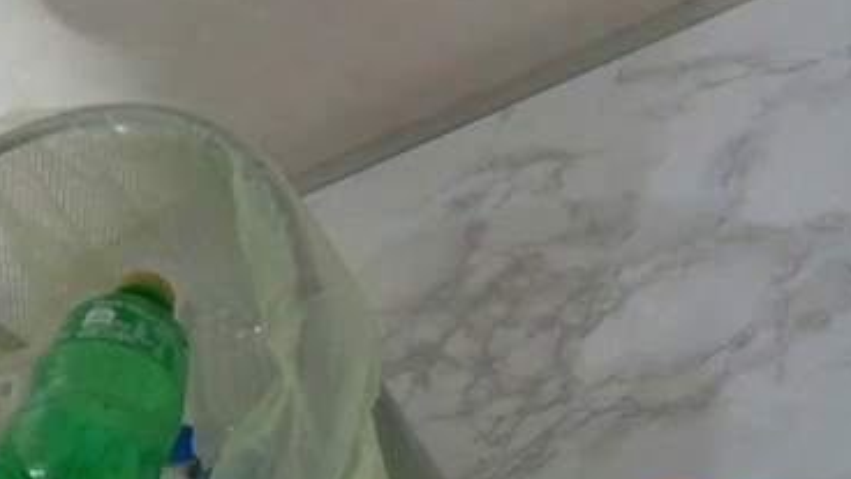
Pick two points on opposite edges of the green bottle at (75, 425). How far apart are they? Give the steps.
Physical size ~ 5.2 cm
Opposite edges: (17, 409), (166, 451)
Size in the image = sqrt((166 - 17)**2 + (451 - 409)**2) = 155 px
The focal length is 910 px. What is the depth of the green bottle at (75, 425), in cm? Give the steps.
Depth = focal length * physical size / size in the image = 910 * 5.2 / 155 = 30.5 cm
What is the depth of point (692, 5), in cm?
67.3
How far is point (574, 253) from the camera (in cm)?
58.0
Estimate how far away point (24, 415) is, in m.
0.304
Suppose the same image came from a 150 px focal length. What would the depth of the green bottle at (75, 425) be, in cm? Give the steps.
Depth = focal length * physical size / size in the image = 150 * 5.2 / 155 = 5.0 cm
